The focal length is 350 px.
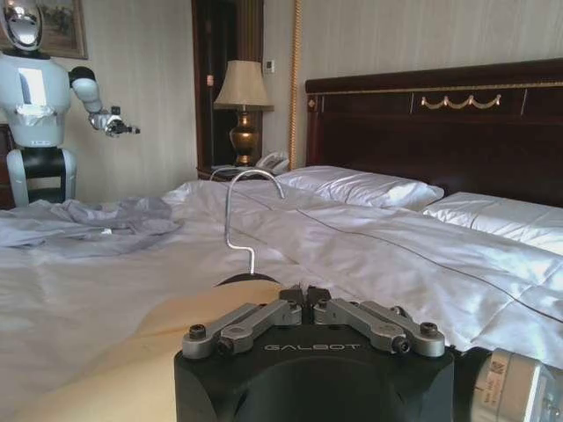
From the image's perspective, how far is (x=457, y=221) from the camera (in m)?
1.149

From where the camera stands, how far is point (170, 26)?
323.9 cm

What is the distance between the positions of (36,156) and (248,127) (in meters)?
1.324

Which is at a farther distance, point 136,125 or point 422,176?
point 136,125

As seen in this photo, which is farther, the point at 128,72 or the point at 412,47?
the point at 128,72

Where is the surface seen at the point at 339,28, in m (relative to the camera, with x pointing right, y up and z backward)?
(0.330, 1.092, -2.015)

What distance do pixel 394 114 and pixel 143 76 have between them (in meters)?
2.481

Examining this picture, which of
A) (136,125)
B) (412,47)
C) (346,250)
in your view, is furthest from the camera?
(136,125)

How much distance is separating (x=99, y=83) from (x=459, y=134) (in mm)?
2919

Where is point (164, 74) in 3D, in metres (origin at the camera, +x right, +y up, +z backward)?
(-1.146, 1.354, -3.311)

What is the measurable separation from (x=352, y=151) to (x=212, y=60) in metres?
2.140

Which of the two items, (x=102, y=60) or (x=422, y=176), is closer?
(x=422, y=176)

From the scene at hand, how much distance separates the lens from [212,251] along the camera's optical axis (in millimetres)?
937

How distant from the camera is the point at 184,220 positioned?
3.821 feet

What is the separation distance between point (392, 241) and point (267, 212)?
1.419 ft

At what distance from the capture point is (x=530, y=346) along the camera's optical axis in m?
0.542

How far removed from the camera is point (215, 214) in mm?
1314

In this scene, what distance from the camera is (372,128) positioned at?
1.895 metres

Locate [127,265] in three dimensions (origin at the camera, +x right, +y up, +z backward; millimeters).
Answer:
(-386, -126, -857)

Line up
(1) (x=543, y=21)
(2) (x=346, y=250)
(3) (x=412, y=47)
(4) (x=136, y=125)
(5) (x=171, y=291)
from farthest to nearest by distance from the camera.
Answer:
1. (4) (x=136, y=125)
2. (3) (x=412, y=47)
3. (1) (x=543, y=21)
4. (2) (x=346, y=250)
5. (5) (x=171, y=291)

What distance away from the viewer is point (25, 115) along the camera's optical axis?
1.470 meters

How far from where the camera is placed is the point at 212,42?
11.111 feet

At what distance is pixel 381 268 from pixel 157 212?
0.835 metres
